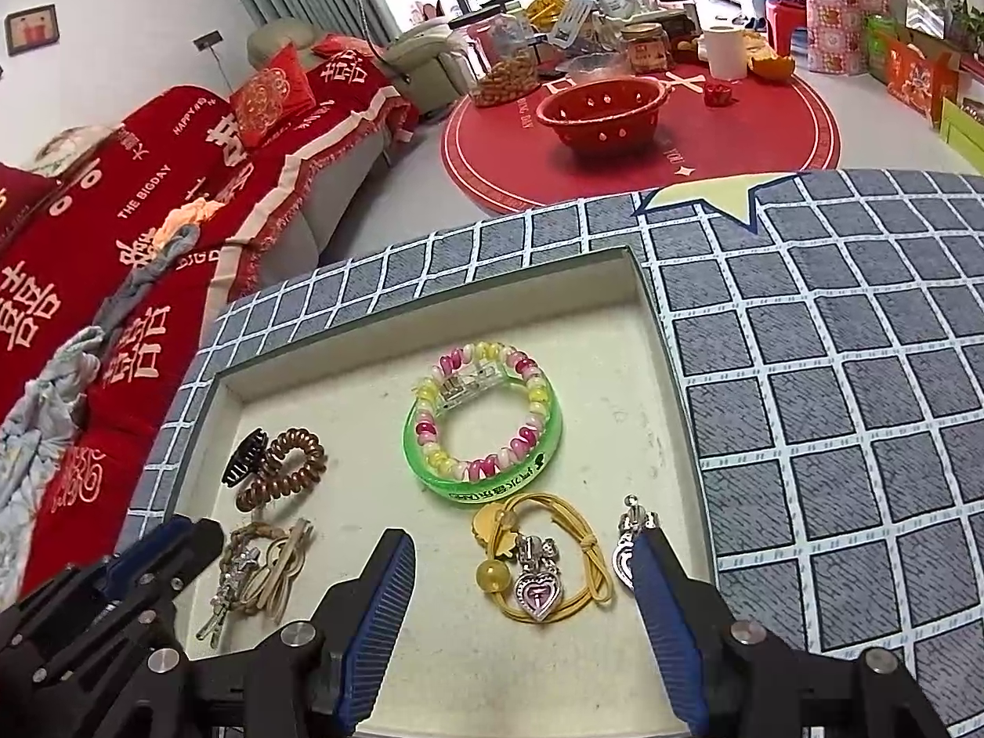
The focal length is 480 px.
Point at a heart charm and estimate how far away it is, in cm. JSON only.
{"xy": [542, 574], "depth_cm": 17.6}
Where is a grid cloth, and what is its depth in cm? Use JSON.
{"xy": [926, 433], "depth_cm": 15.5}
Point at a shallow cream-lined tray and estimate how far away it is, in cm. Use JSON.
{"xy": [440, 323], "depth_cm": 26.1}
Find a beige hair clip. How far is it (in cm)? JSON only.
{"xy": [264, 574], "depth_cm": 22.3}
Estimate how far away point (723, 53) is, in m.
0.610
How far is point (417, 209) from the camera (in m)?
1.591
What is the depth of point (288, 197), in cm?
113.0
